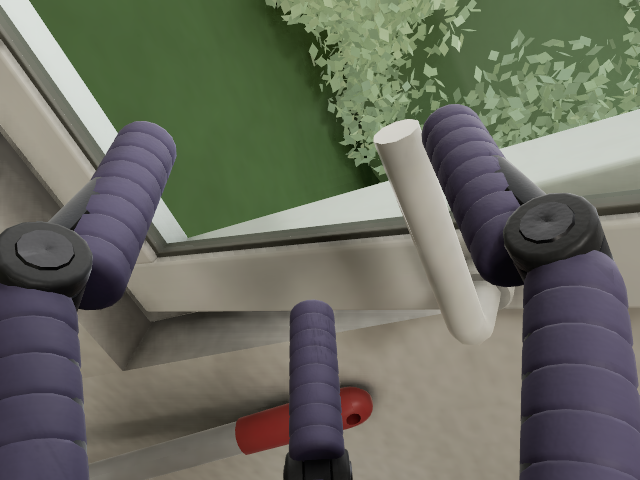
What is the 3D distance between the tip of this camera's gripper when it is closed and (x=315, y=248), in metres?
0.154

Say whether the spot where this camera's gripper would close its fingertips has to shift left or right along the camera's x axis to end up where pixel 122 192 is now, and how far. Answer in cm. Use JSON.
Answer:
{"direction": "left", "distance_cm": 3.3}

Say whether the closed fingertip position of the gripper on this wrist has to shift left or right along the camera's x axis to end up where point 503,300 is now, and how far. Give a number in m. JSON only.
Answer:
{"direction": "right", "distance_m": 0.088}

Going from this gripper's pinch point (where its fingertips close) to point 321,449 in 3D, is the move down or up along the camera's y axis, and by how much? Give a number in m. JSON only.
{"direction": "down", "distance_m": 0.053}

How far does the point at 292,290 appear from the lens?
31.3 cm

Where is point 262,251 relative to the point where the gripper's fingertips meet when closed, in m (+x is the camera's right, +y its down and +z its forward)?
(-0.030, 0.010, 0.174)

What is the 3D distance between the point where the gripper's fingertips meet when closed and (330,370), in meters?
0.041

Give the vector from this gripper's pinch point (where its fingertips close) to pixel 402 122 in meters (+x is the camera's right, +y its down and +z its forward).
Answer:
(0.032, -0.036, 0.044)

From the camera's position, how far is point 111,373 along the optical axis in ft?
1.336

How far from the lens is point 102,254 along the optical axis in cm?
8.5

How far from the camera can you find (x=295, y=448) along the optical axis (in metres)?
0.126

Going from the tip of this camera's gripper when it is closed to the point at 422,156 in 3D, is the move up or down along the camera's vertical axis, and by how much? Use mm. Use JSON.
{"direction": "up", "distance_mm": 24}

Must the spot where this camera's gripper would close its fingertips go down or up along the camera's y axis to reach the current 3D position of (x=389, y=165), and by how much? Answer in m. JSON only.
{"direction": "up", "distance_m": 0.021}

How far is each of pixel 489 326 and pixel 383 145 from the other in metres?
0.096

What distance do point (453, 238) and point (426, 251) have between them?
0.011m

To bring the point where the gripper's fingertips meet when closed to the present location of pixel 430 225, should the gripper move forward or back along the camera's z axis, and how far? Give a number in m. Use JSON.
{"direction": "forward", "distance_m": 0.050}

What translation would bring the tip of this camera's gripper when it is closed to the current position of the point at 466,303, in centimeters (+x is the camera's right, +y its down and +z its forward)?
(6.0, 2.8, 7.0)

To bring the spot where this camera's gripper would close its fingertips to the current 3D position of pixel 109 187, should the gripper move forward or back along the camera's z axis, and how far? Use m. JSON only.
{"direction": "back", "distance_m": 0.033}

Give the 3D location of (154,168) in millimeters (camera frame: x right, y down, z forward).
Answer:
(-35, -15, 108)
